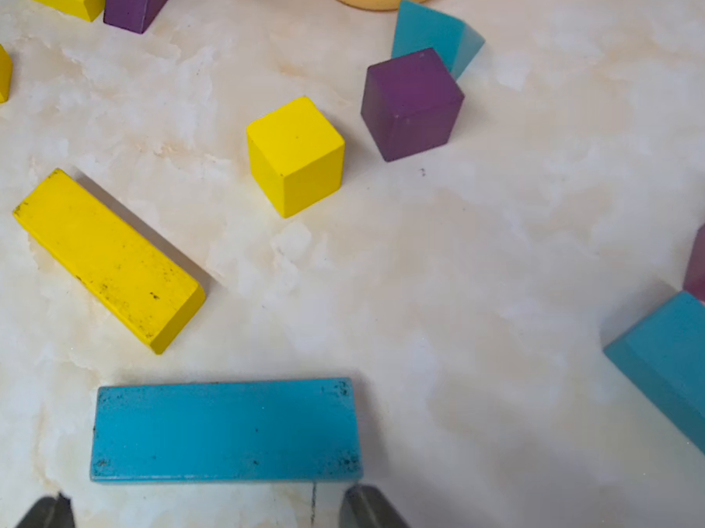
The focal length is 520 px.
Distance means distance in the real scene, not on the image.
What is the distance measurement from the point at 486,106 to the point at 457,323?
0.335 feet

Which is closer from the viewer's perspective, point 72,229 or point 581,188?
point 72,229

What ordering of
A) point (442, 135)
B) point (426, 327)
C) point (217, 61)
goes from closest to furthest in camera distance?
1. point (426, 327)
2. point (442, 135)
3. point (217, 61)

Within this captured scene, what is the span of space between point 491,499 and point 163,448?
0.108 metres

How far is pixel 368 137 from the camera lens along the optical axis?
0.823 ft

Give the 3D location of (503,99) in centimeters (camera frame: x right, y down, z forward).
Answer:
(6.5, -7.2, 26.5)

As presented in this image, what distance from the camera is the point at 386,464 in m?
0.193

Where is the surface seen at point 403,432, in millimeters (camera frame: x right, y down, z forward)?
(15, 54, 198)

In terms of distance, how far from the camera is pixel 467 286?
22.4cm

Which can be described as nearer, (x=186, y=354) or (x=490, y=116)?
(x=186, y=354)

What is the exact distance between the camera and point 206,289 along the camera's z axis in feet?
0.692

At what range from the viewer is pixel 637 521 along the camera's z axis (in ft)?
0.645

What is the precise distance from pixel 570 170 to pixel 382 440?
0.135 meters

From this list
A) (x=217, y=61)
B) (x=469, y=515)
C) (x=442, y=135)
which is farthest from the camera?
(x=217, y=61)

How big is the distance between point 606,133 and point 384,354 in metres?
0.138

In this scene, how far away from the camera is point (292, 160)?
0.674 feet

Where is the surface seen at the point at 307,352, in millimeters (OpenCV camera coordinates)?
(-19, 31, 205)

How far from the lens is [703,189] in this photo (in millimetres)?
253

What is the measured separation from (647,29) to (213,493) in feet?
0.913

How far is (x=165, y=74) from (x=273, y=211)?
0.100 metres

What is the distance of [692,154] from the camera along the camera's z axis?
26.0 centimetres

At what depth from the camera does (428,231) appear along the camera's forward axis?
23.3cm

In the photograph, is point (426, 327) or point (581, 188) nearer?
point (426, 327)
